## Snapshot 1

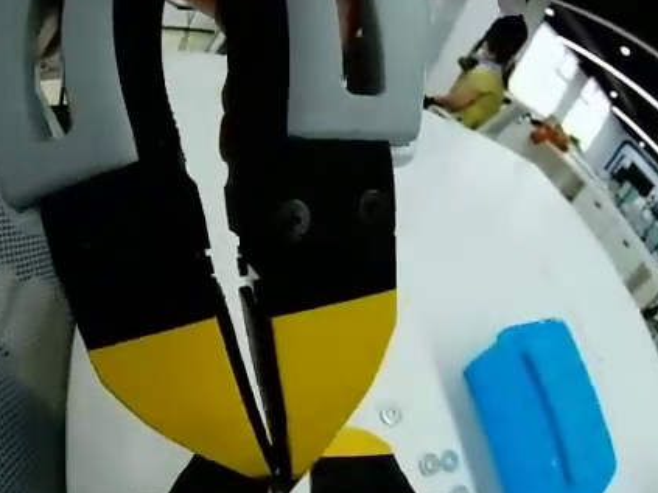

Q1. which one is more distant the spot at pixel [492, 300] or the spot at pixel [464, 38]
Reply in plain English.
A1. That would be the spot at pixel [464, 38].

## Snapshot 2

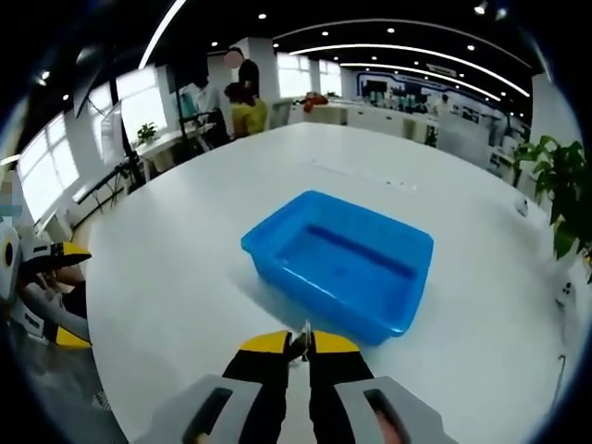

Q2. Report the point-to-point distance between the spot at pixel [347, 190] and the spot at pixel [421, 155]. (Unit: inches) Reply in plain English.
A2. 16.9 inches

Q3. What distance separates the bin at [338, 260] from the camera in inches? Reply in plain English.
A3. The bin at [338, 260] sits about 8.7 inches away.

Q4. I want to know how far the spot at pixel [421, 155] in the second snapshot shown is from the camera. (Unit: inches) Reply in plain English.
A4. The camera is 21.2 inches from the spot at pixel [421, 155] in the second snapshot shown.

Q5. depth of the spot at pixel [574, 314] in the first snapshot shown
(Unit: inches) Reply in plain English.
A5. It's roughly 15.0 inches from the lens.

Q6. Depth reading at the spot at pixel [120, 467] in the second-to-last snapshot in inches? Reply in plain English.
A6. Roughly 4.2 inches.

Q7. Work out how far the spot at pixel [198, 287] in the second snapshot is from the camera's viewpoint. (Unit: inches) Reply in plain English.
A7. That's 8.0 inches.

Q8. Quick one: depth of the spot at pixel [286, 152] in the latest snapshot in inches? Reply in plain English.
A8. Around 21.6 inches.

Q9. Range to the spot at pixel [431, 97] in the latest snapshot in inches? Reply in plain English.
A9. The depth is 112.1 inches.

